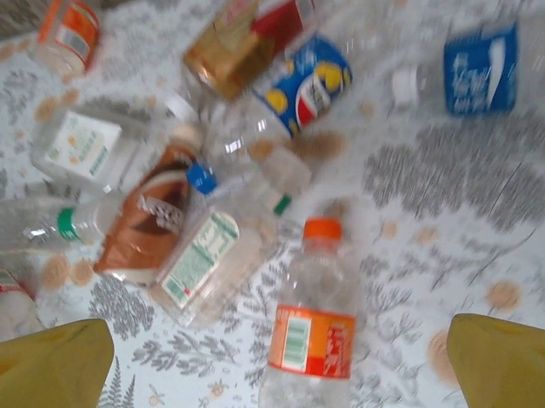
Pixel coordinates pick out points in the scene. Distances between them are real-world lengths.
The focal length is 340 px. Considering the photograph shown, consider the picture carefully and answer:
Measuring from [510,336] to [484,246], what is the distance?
8.39 inches

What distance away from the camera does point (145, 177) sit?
318 mm

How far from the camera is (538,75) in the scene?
281 millimetres

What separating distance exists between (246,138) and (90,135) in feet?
0.534

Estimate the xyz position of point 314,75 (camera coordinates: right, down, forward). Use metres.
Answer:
(0.035, -0.108, 0.285)

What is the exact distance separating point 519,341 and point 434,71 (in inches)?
11.82

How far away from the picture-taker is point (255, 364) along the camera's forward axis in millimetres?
286

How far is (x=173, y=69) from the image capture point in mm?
418

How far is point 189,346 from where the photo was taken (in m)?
0.308

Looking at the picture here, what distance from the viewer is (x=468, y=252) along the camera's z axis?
0.260 metres

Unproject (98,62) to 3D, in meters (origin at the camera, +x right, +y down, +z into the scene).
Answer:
(-0.241, -0.196, 0.468)

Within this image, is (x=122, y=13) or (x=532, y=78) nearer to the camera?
(x=532, y=78)

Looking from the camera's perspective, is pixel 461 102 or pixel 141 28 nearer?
pixel 461 102

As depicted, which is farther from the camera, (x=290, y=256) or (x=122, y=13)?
(x=122, y=13)

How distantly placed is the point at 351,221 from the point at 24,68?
551 millimetres

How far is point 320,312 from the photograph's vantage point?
0.228 m

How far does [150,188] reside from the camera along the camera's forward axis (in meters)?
0.307

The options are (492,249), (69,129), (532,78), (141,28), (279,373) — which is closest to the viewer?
(279,373)

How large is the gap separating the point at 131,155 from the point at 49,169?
0.110 meters

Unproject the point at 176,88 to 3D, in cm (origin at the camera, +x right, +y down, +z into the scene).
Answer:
(-11.6, -13.9, 40.7)

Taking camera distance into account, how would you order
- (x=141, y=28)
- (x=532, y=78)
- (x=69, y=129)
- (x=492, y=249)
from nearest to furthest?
1. (x=492, y=249)
2. (x=532, y=78)
3. (x=69, y=129)
4. (x=141, y=28)

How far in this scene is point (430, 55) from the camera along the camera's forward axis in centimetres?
31.7

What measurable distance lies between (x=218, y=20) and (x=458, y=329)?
1.091 feet
